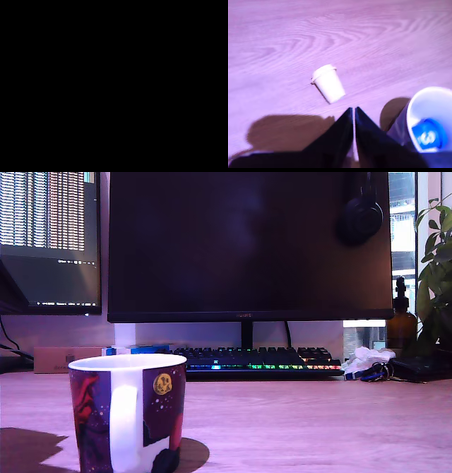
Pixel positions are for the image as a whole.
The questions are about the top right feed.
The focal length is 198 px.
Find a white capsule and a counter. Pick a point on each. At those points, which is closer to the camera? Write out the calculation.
White capsule: at (328, 84), depth ≈ 24.8 cm
Counter: at (387, 32), depth ≈ 34.8 cm
Depths: 24.8 < 34.8
Closer: white capsule
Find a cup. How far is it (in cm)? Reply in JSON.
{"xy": [442, 107], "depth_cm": 22.6}
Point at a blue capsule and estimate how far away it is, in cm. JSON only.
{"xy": [428, 134], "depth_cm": 22.6}
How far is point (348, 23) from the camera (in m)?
0.342
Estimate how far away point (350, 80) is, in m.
0.284
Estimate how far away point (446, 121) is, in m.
0.233
